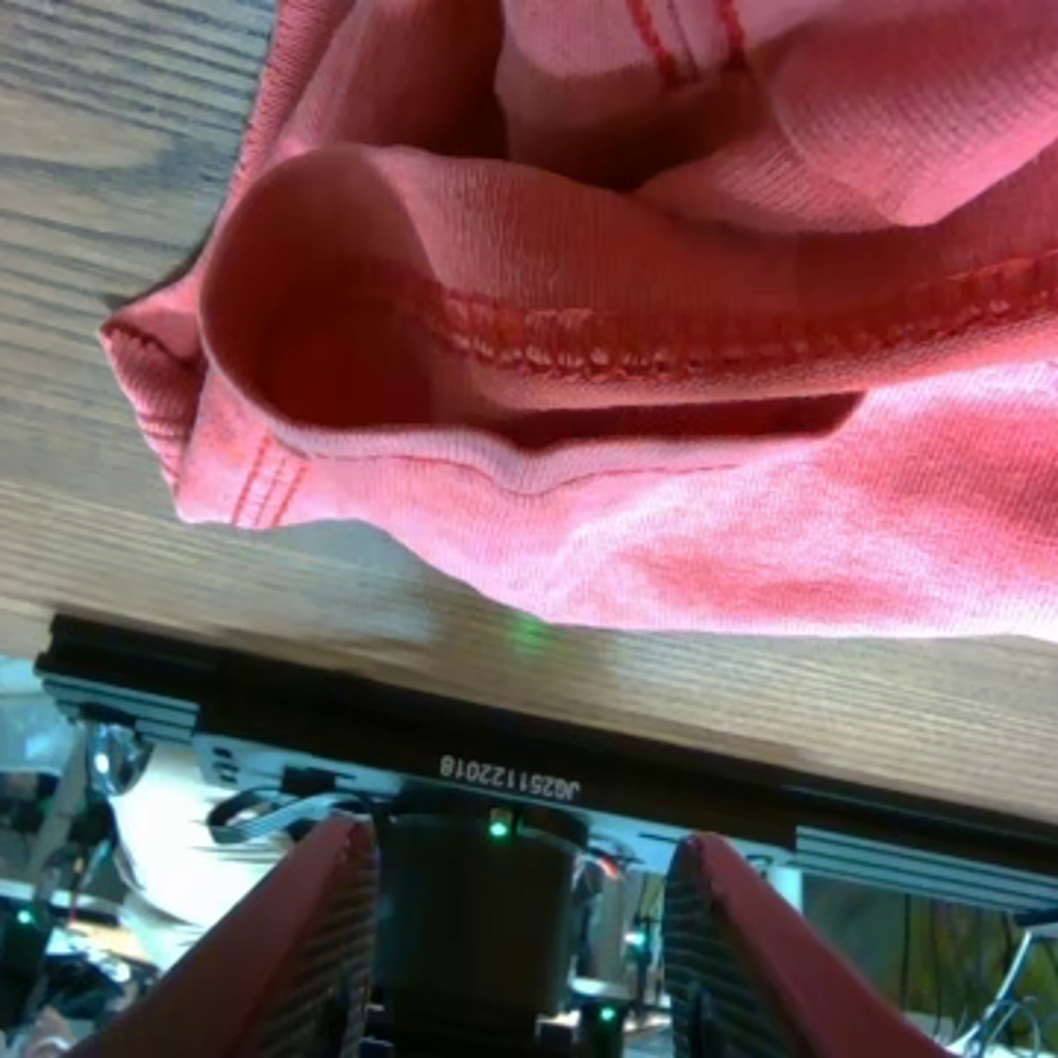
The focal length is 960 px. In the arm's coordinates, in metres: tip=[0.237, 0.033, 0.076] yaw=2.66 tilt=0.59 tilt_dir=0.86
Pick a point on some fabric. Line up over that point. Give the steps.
Fabric: at (859, 318)
Spot straight below the gripper: (576, 501)
Gap right in the image ≈ 0.023 m
Gap up in the image ≈ 0.040 m
Image right, in the arm's axes = (cos(yaw), sin(yaw)) = (cos(2.66), sin(2.66)) = (-0.886, 0.463)
Image up, in the arm's axes = (-sin(yaw), cos(yaw)) = (-0.463, -0.886)
Move = gap right × image right + gap up × image up = 0.023 × (-0.886, 0.463) + 0.040 × (-0.463, -0.886) = (-0.039, -0.025) m
New position = tip + move = (0.237, 0.033) + (-0.039, -0.025) = (0.198, 0.008) m
Distance to move = √((-0.039)² + (-0.025)²) = 0.046 m
Already lined up (within 0.02 m)? 0.046 ≥ 0.02, so no
